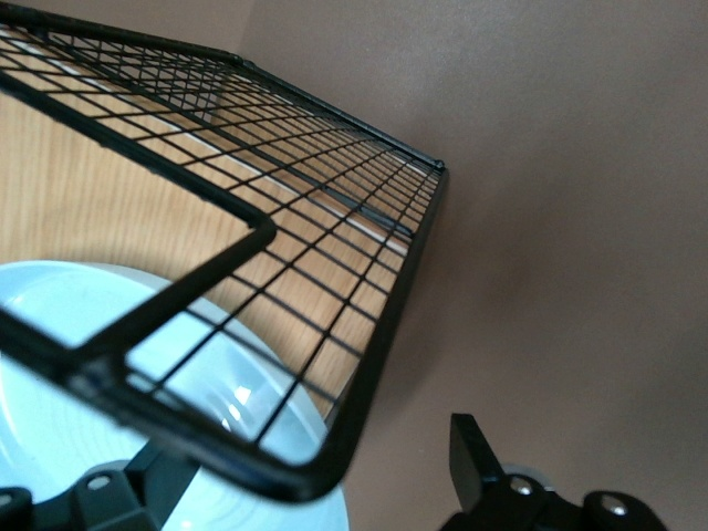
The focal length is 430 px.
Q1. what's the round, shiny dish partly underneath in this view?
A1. the black wire rack

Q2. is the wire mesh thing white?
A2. no, the wire mesh thing is black.

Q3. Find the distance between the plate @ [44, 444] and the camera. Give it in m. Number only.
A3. 0.237

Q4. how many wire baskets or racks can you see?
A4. just one

